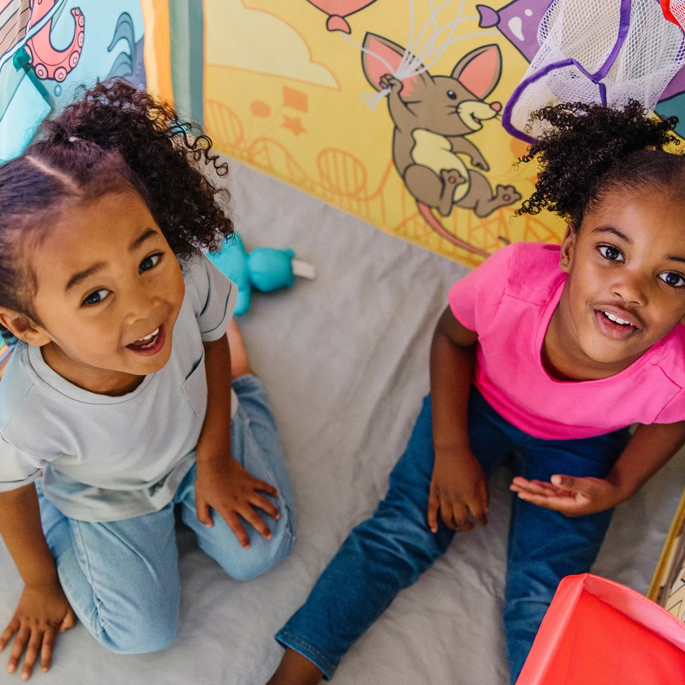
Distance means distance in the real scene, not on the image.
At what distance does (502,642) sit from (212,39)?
921mm

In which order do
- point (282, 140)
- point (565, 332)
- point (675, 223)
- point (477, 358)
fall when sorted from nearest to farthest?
point (675, 223) < point (565, 332) < point (477, 358) < point (282, 140)

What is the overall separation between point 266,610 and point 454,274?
1.91 ft

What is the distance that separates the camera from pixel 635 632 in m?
0.74

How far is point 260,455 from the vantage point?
1.02 meters

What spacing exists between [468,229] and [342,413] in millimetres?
348

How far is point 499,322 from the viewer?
0.92m

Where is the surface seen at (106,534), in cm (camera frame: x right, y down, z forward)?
(-27, 22, 91)

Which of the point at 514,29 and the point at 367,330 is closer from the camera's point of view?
the point at 514,29

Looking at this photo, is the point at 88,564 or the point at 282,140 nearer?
the point at 88,564

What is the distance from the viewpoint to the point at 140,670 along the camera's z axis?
912 mm

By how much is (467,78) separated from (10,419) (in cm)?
69

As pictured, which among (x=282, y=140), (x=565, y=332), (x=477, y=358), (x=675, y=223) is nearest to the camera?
(x=675, y=223)

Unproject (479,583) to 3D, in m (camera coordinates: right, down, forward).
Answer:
(0.17, 0.30, 1.00)

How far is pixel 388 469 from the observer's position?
109cm

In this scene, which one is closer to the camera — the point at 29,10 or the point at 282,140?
the point at 29,10

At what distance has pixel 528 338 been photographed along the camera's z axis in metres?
0.92

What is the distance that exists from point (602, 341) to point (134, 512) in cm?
55

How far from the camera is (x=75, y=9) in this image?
2.91ft

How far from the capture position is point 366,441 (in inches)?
43.7

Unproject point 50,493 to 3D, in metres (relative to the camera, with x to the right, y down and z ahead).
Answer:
(-0.33, 0.17, 0.91)

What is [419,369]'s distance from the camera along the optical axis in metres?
1.17

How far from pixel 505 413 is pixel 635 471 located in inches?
6.6
